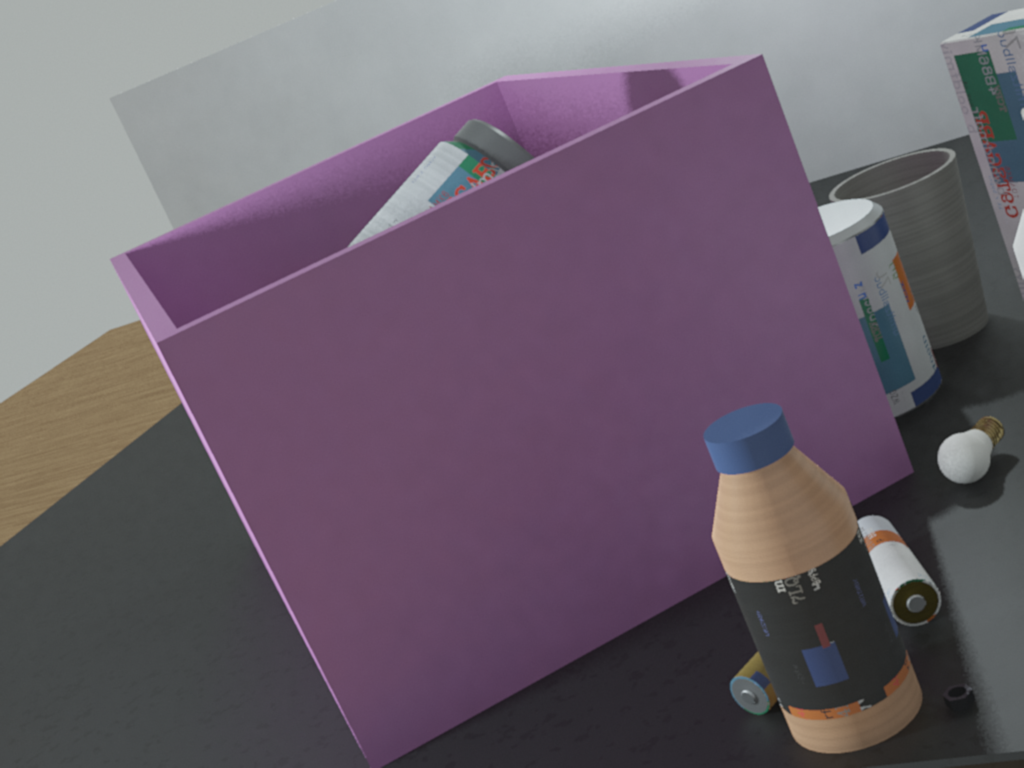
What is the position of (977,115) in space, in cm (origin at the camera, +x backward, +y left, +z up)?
(-76.7, -23.4, 13.5)

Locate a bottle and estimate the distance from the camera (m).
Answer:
[807,587], 0.543 m

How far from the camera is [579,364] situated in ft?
2.27

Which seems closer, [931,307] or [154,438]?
[931,307]

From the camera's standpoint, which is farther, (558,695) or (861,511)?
(861,511)

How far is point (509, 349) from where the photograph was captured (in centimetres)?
68.2

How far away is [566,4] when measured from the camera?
1391 mm

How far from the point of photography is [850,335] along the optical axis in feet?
2.40

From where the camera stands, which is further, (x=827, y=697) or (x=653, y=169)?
(x=653, y=169)

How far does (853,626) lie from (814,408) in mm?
200

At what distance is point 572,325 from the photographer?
0.69 metres

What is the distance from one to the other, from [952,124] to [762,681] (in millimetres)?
832

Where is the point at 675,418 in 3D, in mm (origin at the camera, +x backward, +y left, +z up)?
(-712, -76, -16)

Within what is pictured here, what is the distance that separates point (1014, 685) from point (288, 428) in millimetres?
311

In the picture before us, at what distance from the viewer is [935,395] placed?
831 mm

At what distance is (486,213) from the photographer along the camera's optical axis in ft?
2.19

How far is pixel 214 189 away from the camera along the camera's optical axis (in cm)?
161.9

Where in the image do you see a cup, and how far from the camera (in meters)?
[928,238], 0.862 meters

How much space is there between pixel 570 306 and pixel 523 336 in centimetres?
2.6
